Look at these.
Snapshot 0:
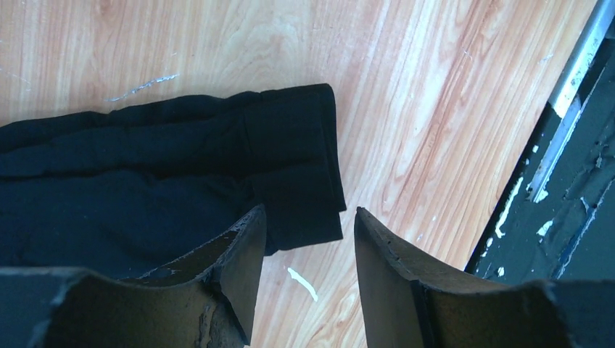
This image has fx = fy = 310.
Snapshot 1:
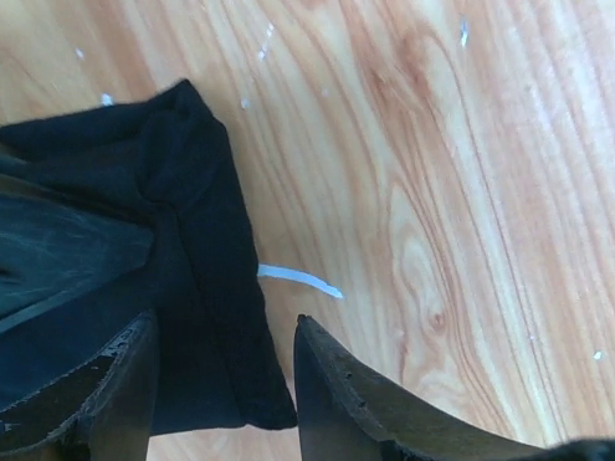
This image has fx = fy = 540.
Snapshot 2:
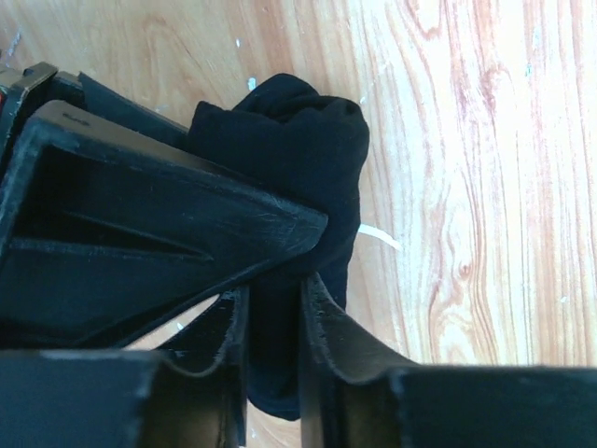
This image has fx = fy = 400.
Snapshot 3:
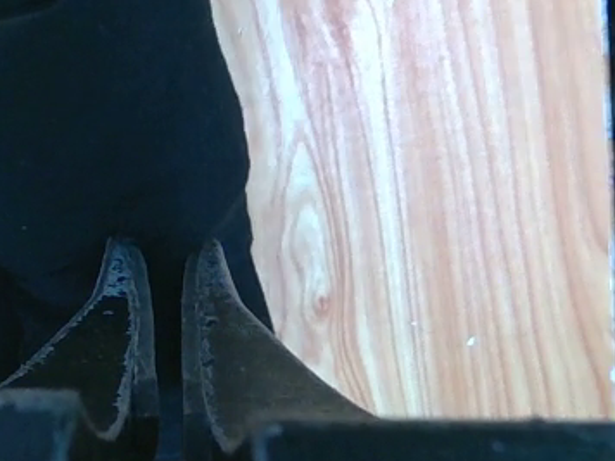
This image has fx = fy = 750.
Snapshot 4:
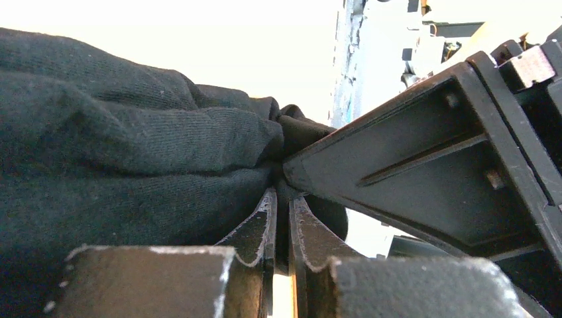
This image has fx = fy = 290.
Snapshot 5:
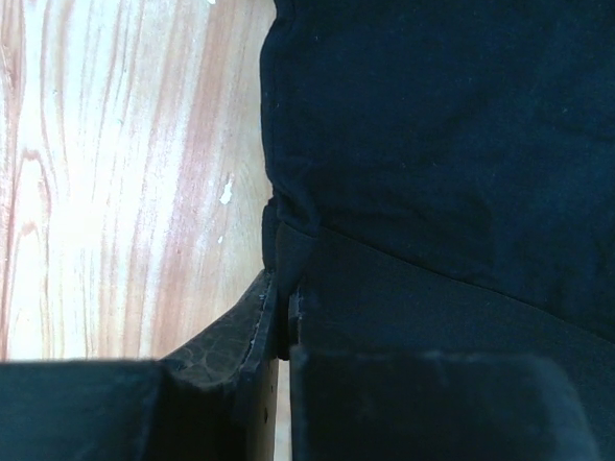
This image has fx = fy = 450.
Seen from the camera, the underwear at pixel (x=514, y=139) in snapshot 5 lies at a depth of 5 inches.
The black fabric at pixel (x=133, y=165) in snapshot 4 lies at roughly 4 inches from the camera.
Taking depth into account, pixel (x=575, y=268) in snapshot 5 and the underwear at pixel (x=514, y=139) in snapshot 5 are 2 inches apart.
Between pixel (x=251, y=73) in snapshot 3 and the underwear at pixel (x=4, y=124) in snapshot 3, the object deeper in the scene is pixel (x=251, y=73) in snapshot 3.
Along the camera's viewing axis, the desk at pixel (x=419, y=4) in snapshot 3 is 6 inches out.
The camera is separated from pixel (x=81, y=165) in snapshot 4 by 3 inches.
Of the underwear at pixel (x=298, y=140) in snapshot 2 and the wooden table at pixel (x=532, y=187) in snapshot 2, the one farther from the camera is the wooden table.
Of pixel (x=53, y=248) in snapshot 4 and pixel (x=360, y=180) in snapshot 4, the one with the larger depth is pixel (x=360, y=180) in snapshot 4.
